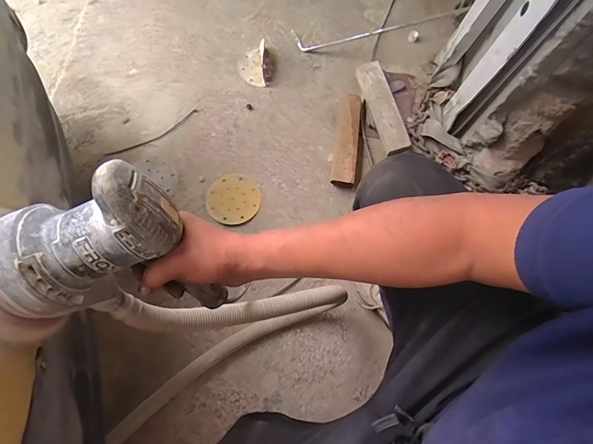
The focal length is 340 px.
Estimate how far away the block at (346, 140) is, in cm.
94.5
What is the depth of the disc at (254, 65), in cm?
102.0
